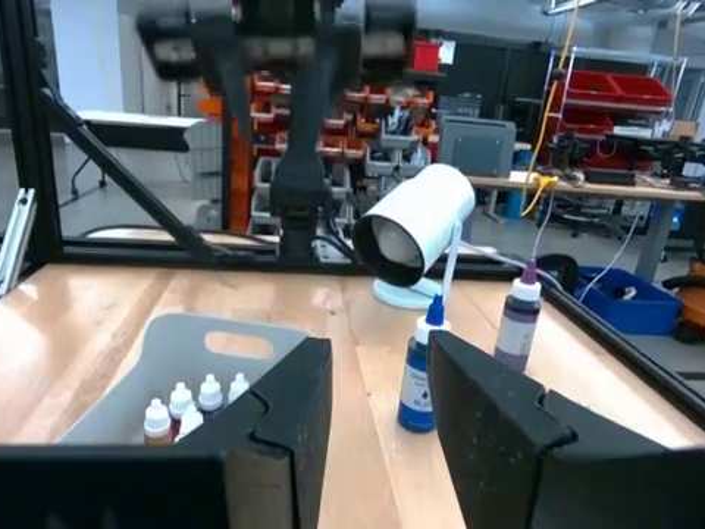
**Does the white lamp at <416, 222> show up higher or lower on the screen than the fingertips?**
higher

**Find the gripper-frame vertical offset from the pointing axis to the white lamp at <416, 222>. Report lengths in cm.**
down 8.5 cm

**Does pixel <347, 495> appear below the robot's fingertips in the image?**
yes

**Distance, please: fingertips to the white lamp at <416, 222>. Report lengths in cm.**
43.4 cm

